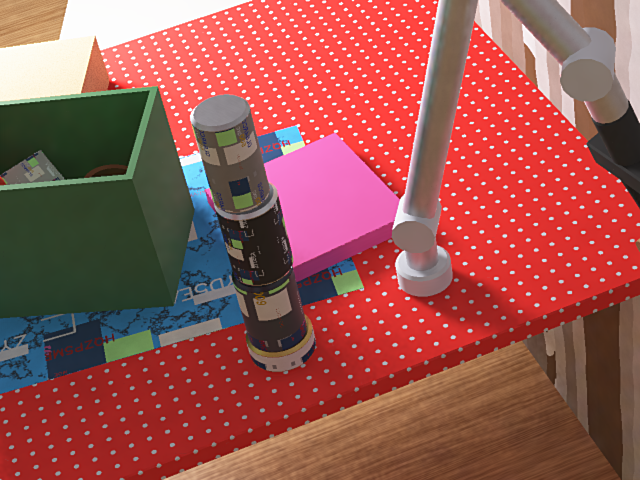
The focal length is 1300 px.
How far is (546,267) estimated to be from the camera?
1.681 metres

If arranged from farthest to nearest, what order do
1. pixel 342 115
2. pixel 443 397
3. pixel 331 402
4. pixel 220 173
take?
pixel 443 397
pixel 342 115
pixel 331 402
pixel 220 173

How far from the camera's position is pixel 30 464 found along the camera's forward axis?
1.570 m

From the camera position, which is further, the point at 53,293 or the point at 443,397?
the point at 443,397

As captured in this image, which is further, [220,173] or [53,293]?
[53,293]

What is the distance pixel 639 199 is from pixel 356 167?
45.6cm

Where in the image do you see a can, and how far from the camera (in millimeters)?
(257, 242), 1478 millimeters

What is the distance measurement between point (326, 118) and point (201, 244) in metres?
0.319

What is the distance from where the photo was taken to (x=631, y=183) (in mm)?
1467

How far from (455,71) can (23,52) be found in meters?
0.943

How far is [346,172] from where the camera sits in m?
1.853

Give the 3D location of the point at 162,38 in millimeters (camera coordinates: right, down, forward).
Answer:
(-275, -352, 2269)

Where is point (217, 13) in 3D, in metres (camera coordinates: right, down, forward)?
(-0.182, -0.402, 2.303)

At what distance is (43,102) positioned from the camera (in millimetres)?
1767

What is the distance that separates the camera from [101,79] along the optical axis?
214.2cm

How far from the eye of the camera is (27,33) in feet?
12.321

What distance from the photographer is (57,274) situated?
171.6 centimetres

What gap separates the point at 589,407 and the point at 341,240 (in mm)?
753
